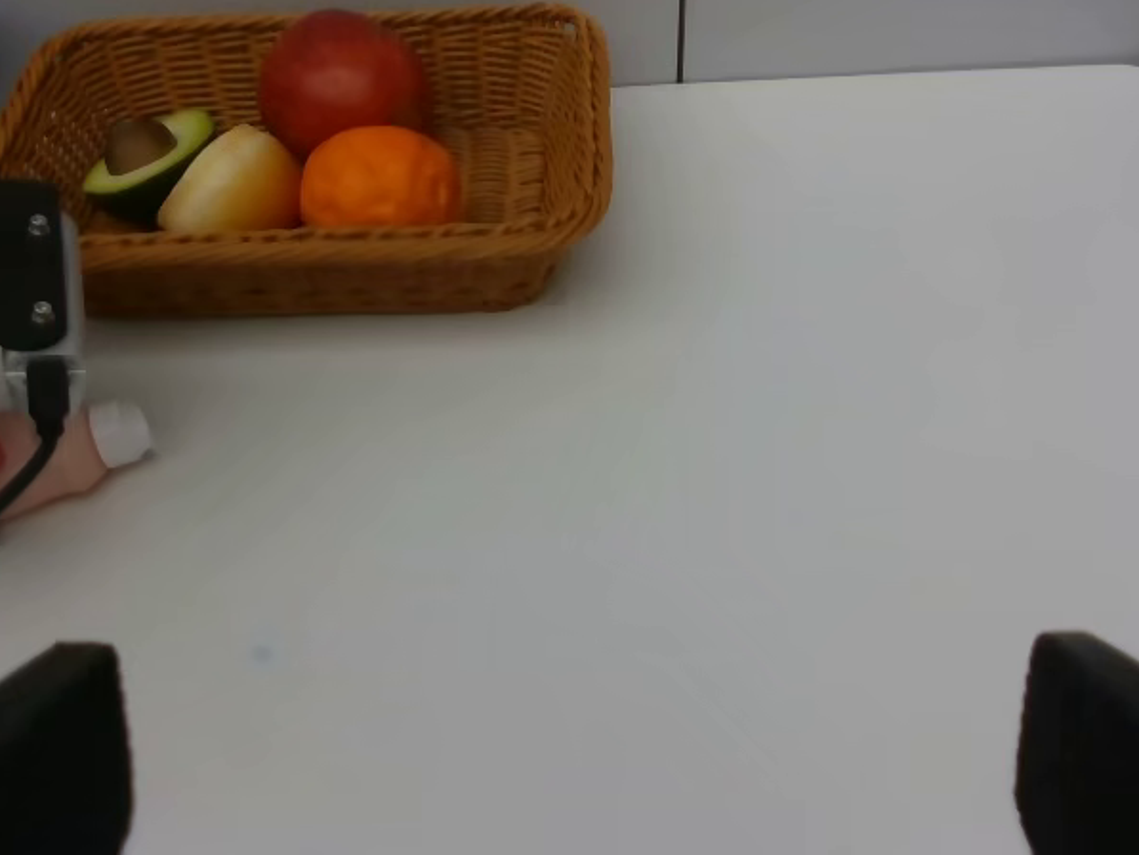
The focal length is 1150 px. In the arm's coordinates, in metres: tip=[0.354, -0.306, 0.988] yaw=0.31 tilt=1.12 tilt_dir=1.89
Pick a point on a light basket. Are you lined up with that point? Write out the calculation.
Light basket: pixel (580, 130)
Where the gripper would land if it went straight down: below the image
Error right in the image ≈ 0.011 m
Error up in the image ≈ 0.394 m
Image right, in the arm's axes = (cos(yaw), sin(yaw)) = (cos(0.31), sin(0.31)) = (0.952, 0.305)
Image up, in the arm's axes = (-sin(yaw), cos(yaw)) = (-0.305, 0.952)
Move = error right × image right + error up × image up = 0.011 × (0.952, 0.305) + 0.394 × (-0.305, 0.952) = (-0.110, 0.378) m
Goal = tip + move = (0.354, -0.306) + (-0.110, 0.378) = (0.244, 0.072) m
Distance to move = √((-0.110)² + 0.378²) = 0.394 m
Lined up (within 0.02 m)? 0.394 ≥ 0.02, so no
